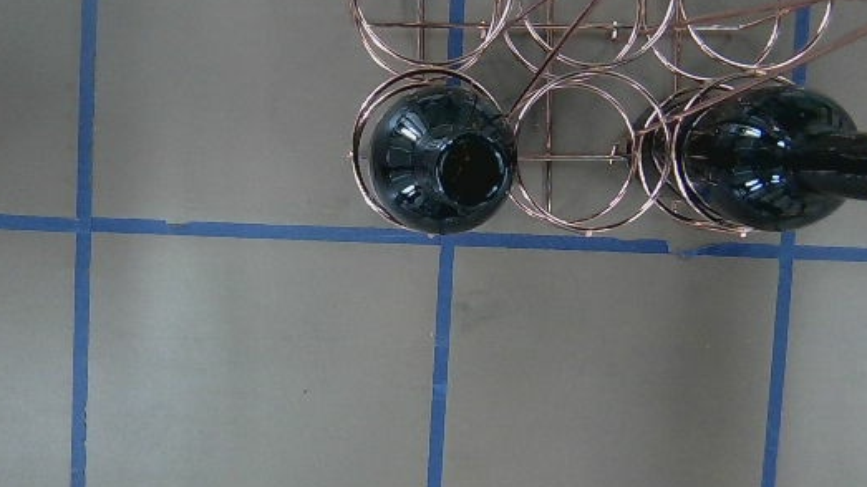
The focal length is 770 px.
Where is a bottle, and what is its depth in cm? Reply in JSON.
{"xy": [441, 149], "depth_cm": 26.7}
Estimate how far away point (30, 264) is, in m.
0.514
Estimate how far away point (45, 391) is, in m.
0.520
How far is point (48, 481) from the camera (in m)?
0.524
